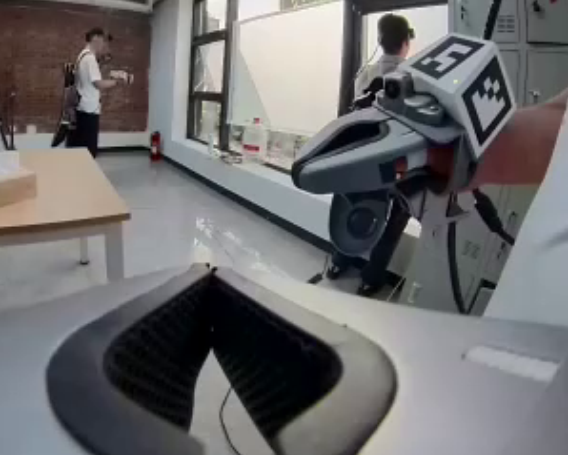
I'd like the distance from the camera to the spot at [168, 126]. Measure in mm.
3862 mm
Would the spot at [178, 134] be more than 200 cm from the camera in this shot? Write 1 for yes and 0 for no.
1
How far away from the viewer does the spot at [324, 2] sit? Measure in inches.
79.4 in
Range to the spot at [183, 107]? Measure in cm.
377.5 cm
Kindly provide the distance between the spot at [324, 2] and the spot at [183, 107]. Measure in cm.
260.0 cm
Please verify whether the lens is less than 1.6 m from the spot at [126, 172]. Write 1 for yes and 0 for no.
0
